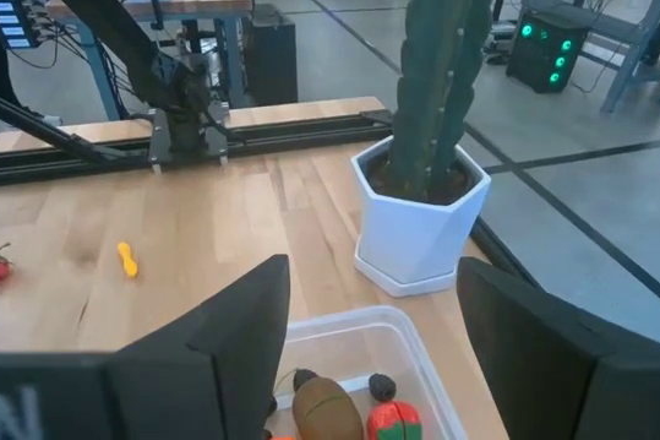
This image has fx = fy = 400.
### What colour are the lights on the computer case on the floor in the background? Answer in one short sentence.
The lights are green.

### In the hand cam, gripper up or down to aim squarely at the dark berry located at (381, 387)?
down

### If we only count the gripper's forward direction, how far is the dark berry located at (381, 387) from the fingertips, in cm?
18.1 cm

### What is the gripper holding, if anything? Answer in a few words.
Nothing; it's open and empty.

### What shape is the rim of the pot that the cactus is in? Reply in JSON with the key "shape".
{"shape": "hexagon"}

### how much to nudge the hand left or right for the dark berry located at (381, 387)
I need it in cm.
right 3.1 cm

